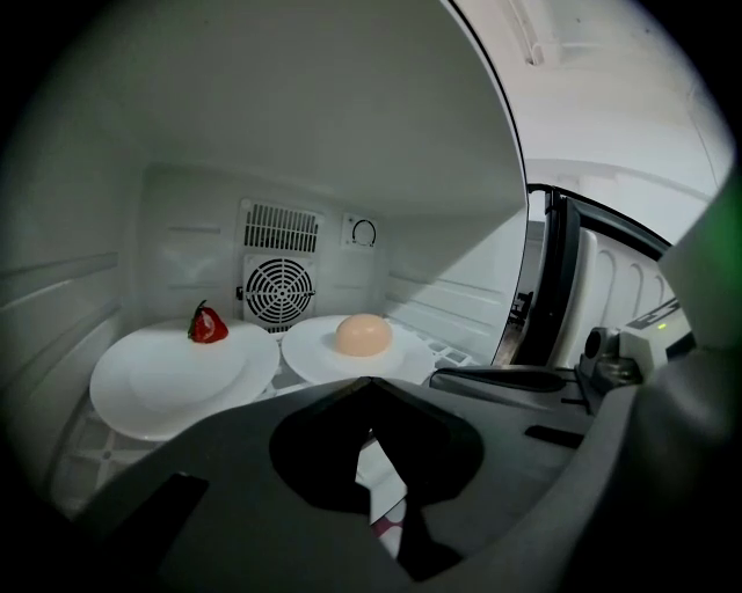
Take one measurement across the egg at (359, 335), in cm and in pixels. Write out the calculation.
Physical size ≈ 5.0 cm
Endpoints: (335, 335), (391, 335)
Size in pixels = 391 - 335 = 56 px
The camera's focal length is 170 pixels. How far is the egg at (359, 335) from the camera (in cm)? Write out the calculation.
Depth = focal length × physical size / size in pixels = 170 × 5.0 / 56 = 15.2 cm
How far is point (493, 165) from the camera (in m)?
0.099
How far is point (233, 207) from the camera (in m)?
0.146
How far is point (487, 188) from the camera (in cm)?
13.3
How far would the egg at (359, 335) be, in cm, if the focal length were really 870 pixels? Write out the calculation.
Depth = focal length × physical size / size in pixels = 870 × 5.0 / 56 = 77.7 cm
